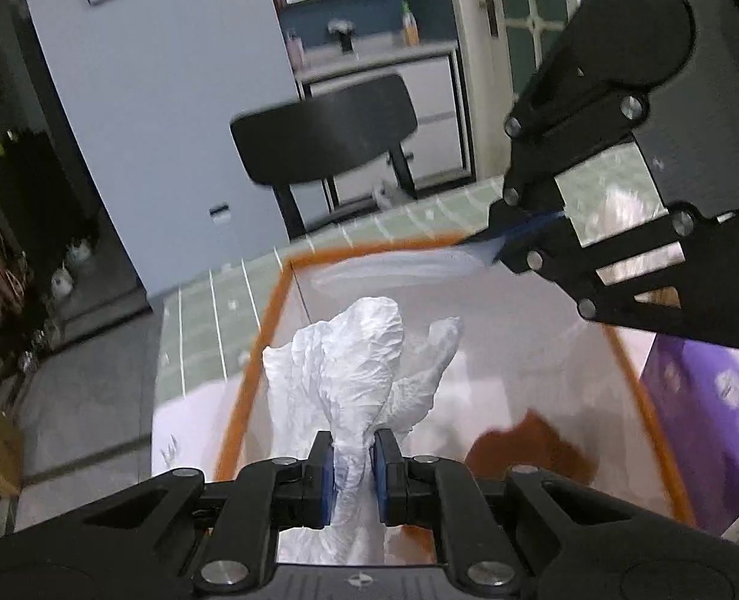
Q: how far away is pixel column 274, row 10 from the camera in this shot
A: That's 1.45 meters.
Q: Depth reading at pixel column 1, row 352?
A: I'd say 1.77 meters.
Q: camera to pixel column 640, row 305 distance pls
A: 0.13 meters from the camera.
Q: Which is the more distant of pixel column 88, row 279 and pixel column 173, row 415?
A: Pixel column 88, row 279 is farther.
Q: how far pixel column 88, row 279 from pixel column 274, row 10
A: I'd say 1.91 meters.
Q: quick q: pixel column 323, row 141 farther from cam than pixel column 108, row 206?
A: no
